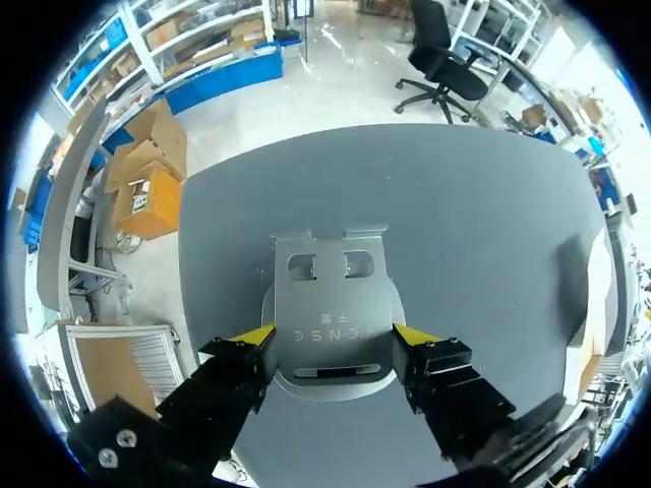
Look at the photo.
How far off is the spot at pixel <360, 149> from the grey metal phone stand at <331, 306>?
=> approximately 20 centimeters
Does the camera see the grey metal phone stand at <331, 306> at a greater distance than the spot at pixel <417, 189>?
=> no
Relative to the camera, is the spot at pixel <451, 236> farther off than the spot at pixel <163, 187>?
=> no
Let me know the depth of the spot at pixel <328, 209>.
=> approximately 22 centimeters
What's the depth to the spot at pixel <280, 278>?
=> approximately 11 centimeters
